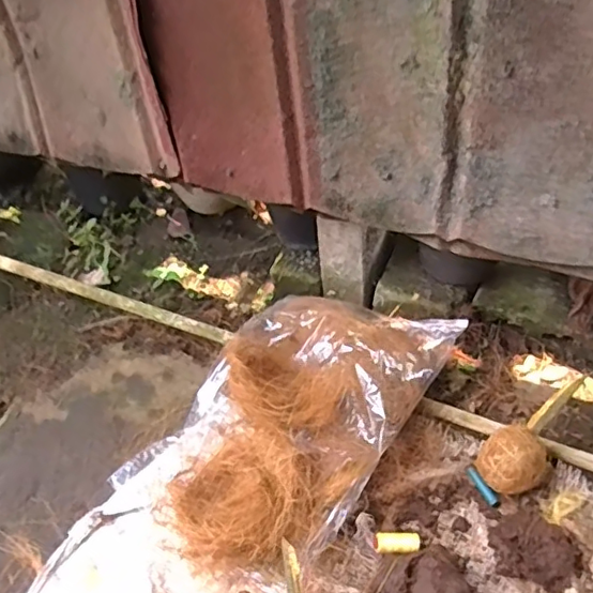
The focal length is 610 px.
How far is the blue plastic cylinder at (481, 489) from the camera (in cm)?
80.9
